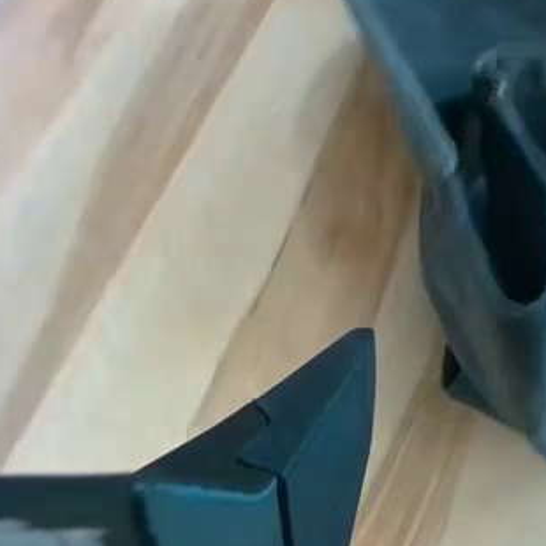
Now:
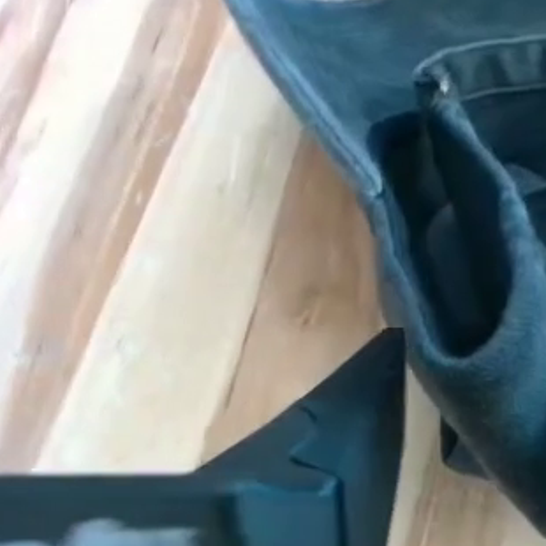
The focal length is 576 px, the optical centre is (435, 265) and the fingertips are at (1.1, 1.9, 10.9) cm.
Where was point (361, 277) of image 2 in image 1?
[383, 224]
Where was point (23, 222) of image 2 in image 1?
[85, 120]
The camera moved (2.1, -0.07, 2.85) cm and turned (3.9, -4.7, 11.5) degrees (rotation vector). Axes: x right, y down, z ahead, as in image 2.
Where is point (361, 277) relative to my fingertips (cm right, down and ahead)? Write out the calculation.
Match in image 1: (383, 224)
Lens distortion: small
Without the rotation = (383, 224) rotated by (-3.9, 4.7, -11.5) degrees = (427, 270)
Parallax in x = 427 − 361 = 66 px
Pixels from centre = 427 − 435 = -8 px
Depth = (focal length × move right − pixels from centre × move ahead) / parallax = (576 × 2.1 − (-8) × 2.85) / 66 = (1209.6 − (-22.8)) / 66 = 1232.4 / 66 = 18.7 cm
Right of the camera = (x − centre x) × depth / focal length = (361 − 435) × 18.7 / 576 = -2.4 cm
Down from the camera = (y − centre y) × depth / focal length = (277 − 265) × 18.7 / 576 = 0.4 cm
From the fingertips = (right, down, depth) − fingertips = (-2.4, 0.4, 18.7) − (1.1, 1.9, 10.9) = (-3.5, -1.5, 7.8) cm
Would closing now pinch that exact spot? no
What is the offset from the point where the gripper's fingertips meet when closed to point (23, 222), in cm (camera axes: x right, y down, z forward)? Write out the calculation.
Match in image 1: (85, 120)
Lens distortion: small
Without the rotation = (85, 120) rotated by (-3.9, 4.7, -11.5) degrees = (133, 230)
Parallax in x = 133 − 23 = 110 px
Pixels from centre = 133 − 435 = -302 px
Depth = (focal length × move right − pixels from centre × move ahead) / parallax = (576 × 2.1 − (-302) × 2.85) / 110 = (1209.6 − (-860.7)) / 110 = 2070.3 / 110 = 18.8 cm
Right of the camera ≈ -13.6 cm
Down from the camera ≈ -1.4 cm
From the fingertips = (right, down, depth) − fingertips = (-13.6, -1.4, 18.8) − (1.1, 1.9, 10.9) = (-14.7, -3.3, 7.9) cm
Would closing now pinch that exact spot? no
